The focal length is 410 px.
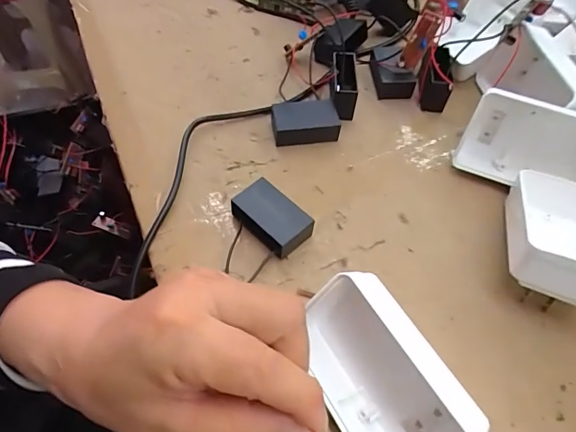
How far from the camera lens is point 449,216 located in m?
0.28

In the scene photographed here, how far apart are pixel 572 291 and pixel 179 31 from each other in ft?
1.23

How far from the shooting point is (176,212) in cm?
27.0

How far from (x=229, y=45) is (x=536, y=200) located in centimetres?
28.0

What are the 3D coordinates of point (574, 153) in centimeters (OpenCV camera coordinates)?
(19.3, -4.2, 28.2)

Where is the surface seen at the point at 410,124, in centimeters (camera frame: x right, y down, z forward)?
(9.8, -7.4, 33.1)

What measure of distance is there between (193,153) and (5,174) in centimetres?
28.5

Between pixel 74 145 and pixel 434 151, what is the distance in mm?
456

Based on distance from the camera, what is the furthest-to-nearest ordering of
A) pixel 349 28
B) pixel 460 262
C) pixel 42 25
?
pixel 42 25, pixel 349 28, pixel 460 262

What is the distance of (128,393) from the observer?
14.9 cm

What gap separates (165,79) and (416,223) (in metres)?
0.24

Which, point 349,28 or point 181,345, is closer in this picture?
point 181,345

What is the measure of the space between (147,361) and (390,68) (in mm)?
296

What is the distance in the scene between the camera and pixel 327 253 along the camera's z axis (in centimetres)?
26.3

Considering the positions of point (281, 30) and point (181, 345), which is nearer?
point (181, 345)

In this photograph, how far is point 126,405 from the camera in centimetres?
15.1

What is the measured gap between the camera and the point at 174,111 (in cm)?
32.6

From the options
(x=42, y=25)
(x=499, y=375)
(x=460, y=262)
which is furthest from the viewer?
(x=42, y=25)

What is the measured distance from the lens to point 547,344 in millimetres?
236

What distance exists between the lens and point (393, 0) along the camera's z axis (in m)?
0.37

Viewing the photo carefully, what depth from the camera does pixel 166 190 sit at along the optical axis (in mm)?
279

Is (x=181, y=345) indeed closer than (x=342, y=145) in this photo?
Yes

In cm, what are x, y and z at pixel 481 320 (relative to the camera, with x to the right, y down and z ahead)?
(11.4, 6.1, 24.4)
